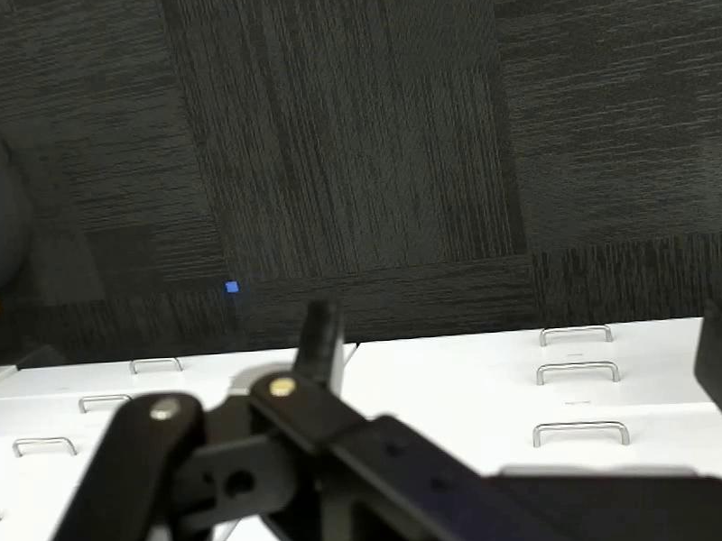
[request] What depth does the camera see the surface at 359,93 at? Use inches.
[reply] 48.2 inches
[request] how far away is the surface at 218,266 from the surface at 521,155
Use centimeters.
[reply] 68.7 centimeters
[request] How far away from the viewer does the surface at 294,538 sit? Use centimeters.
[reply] 11.2 centimeters
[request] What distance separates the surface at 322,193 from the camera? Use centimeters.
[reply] 131.8 centimeters
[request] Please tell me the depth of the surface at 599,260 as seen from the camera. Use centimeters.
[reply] 119.2 centimeters
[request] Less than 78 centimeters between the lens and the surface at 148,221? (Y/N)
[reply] N
